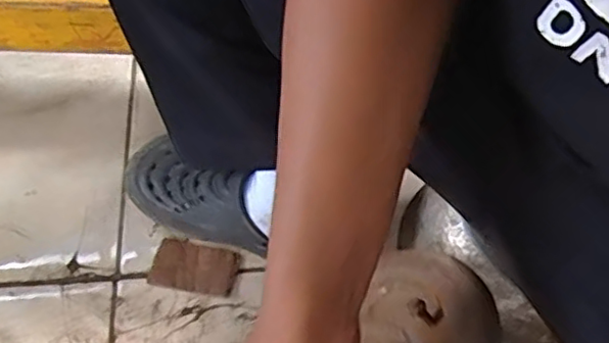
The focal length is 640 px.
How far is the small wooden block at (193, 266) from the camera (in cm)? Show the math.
Edge pixels: (153, 259), (236, 276)
Physical span: about 8.7 cm
Span in the image = sqrt((236 - 153)^2 + (276 - 259)^2) = 85 px
Depth = focal length * physical span / span in the image = 640 * 8.7 / 85 = 65.5 cm
